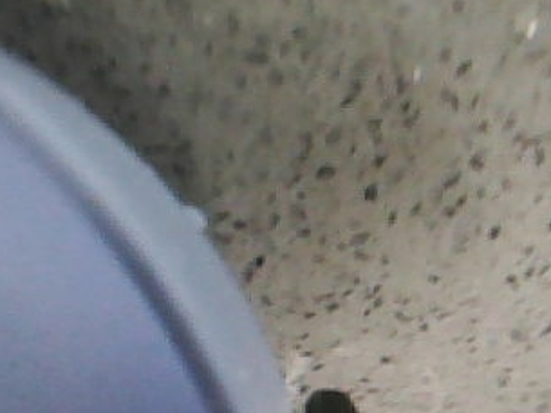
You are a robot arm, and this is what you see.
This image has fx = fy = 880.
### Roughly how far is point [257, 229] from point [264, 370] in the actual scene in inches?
The distance separating point [257, 229] and point [264, 370] is roughly 2.1 inches.

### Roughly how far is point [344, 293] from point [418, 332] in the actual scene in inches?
The distance separating point [344, 293] and point [418, 332] is roughly 0.6 inches.

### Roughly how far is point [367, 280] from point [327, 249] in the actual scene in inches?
The distance separating point [367, 280] and point [327, 249] is roughly 0.4 inches.

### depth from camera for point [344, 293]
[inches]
The distance from the camera to point [344, 293] is 6.3 inches.

